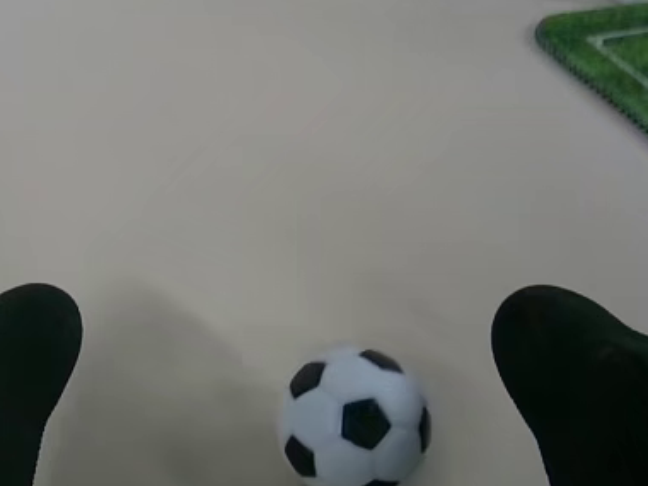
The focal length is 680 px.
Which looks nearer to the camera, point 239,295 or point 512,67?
point 239,295

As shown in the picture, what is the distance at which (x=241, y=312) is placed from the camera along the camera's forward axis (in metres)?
0.122

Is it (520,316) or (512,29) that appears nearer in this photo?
(520,316)

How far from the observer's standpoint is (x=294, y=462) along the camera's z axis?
101 mm

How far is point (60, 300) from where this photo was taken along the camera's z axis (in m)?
0.098

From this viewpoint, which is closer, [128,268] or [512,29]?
[128,268]

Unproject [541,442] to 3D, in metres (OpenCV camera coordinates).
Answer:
(0.028, 0.026, 0.090)

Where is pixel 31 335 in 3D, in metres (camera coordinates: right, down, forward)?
(-0.039, 0.012, 0.085)

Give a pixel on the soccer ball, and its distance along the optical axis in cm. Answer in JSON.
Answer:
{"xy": [355, 422], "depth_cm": 10.0}

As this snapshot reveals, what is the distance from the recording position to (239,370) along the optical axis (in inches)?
4.48

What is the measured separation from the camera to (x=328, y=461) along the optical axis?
99mm

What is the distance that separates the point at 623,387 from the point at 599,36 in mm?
173

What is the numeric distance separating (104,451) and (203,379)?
0.067ft

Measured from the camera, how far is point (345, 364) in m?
0.106

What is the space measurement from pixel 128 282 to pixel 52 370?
0.034 m

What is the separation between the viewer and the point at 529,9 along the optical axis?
22.9 cm

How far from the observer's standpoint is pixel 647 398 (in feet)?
0.233

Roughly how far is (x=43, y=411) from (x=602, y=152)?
0.148 m
